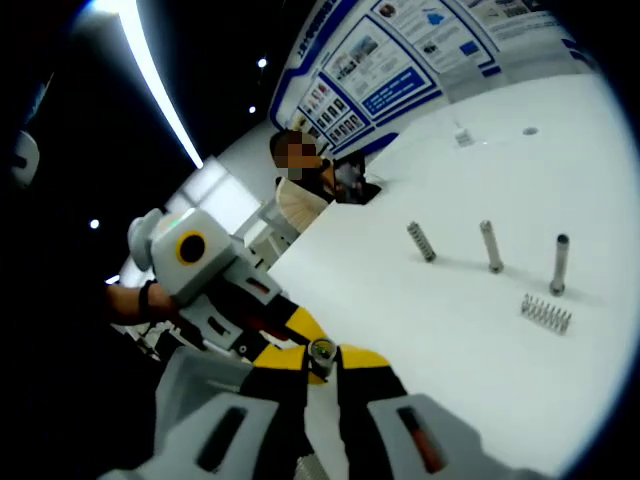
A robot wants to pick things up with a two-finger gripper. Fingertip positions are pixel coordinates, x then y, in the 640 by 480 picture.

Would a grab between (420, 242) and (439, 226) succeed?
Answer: No

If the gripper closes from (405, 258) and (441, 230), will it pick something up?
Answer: Yes

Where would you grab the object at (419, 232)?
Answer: [[405, 255], [439, 231]]

